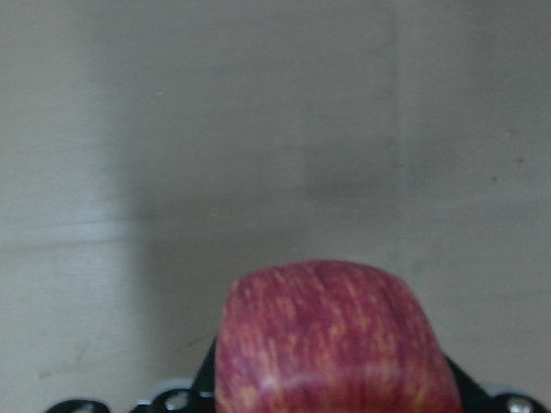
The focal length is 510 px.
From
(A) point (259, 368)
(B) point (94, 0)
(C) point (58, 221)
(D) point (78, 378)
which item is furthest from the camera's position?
(D) point (78, 378)

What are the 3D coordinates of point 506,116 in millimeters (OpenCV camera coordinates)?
(113, -44, 247)

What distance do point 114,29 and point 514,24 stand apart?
0.628ft

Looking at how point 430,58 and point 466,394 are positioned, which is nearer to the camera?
point 466,394

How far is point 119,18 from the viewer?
0.786 ft

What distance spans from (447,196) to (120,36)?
7.08 inches

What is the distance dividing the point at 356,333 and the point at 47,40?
213 millimetres

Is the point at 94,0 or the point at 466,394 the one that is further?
the point at 94,0

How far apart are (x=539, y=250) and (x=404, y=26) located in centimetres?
13.5

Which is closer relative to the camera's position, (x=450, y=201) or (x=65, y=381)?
(x=450, y=201)

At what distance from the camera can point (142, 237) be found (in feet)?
0.869

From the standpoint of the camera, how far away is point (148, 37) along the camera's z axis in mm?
241

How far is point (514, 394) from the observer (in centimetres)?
11.2

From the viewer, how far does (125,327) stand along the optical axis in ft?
0.907

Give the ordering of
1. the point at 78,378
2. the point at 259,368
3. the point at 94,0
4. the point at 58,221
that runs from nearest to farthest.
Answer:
the point at 259,368 → the point at 94,0 → the point at 58,221 → the point at 78,378

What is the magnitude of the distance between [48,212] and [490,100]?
0.231 meters

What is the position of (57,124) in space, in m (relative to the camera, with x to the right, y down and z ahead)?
(-0.109, -0.041, 0.252)

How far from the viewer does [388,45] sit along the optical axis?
24.0 cm

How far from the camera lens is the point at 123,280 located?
0.888ft

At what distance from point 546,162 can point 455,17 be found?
86mm

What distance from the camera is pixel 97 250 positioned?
267 mm

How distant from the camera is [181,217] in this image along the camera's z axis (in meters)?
0.262

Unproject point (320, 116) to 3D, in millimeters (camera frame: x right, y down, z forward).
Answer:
(22, -45, 248)
